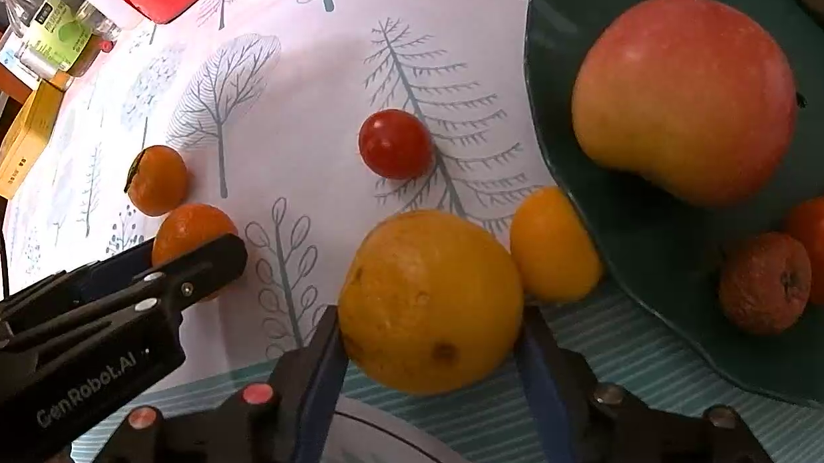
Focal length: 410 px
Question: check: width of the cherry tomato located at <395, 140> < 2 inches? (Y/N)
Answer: Y

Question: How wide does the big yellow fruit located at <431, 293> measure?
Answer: 1.9 inches

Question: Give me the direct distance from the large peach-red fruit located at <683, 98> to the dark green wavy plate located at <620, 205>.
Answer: 1.7 inches

